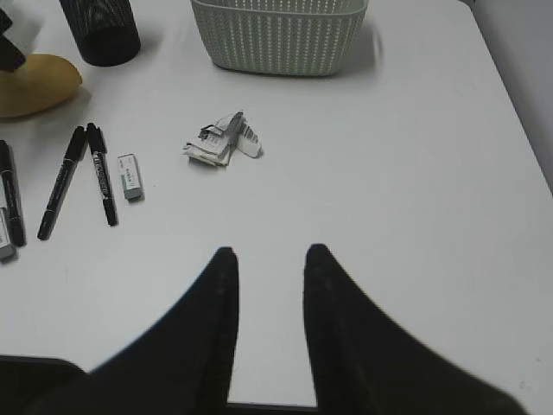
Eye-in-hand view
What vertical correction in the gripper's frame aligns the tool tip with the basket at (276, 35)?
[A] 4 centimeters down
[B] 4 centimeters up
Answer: [B] 4 centimeters up
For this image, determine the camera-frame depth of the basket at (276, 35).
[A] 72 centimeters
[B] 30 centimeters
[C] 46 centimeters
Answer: [C] 46 centimeters
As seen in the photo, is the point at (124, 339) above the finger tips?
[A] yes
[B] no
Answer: [B] no
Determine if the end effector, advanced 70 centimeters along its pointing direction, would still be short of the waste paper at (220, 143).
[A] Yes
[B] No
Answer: [B] No
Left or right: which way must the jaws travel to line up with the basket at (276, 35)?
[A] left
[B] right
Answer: [B] right
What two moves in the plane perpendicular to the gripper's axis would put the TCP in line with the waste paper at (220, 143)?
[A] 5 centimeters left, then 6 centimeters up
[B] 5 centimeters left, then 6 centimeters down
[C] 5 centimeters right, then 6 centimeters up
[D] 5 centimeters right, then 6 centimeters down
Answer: [B] 5 centimeters left, then 6 centimeters down
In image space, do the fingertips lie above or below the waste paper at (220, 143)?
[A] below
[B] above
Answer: [A] below
